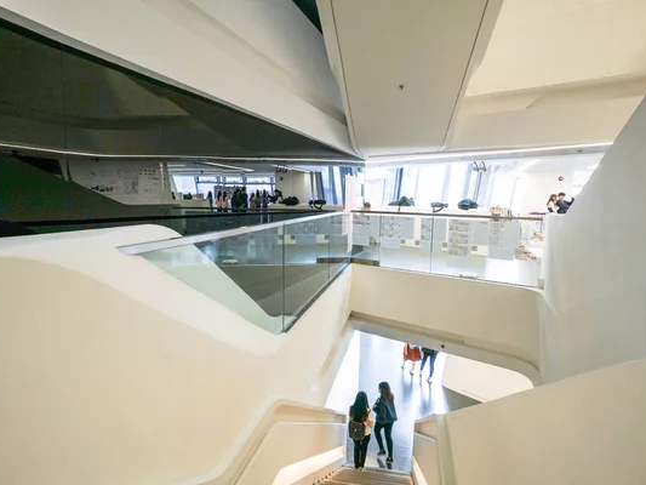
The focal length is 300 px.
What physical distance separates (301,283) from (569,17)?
211 inches

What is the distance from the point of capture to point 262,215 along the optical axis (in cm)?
404

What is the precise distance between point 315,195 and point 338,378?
4.92 m

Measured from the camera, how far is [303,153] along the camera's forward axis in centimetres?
489

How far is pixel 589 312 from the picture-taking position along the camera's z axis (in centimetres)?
222

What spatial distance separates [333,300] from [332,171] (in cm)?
285

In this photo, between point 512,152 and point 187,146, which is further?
point 512,152

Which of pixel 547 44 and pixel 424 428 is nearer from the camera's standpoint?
pixel 424 428

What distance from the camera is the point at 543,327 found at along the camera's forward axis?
4219 mm

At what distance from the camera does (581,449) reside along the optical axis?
3.66 feet

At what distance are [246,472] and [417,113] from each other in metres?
4.77

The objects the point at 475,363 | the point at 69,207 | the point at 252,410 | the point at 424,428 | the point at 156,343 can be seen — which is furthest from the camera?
the point at 475,363

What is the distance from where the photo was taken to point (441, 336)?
5.89 meters

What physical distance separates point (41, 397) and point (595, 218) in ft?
10.7

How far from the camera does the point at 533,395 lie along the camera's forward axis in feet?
4.78

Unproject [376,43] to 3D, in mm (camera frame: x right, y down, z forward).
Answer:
(594, -2220, 3376)

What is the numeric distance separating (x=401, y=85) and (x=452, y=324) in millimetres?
4214

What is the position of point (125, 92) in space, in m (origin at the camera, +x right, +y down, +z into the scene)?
(-1.32, -1.01, 2.06)

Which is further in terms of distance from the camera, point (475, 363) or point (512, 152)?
point (475, 363)

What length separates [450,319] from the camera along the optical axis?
5.68m

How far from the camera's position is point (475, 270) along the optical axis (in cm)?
546

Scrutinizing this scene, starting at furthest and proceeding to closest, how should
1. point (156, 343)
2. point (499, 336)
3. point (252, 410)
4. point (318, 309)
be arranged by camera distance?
1. point (499, 336)
2. point (318, 309)
3. point (252, 410)
4. point (156, 343)

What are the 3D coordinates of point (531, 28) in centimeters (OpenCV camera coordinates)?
(311, -319, 449)
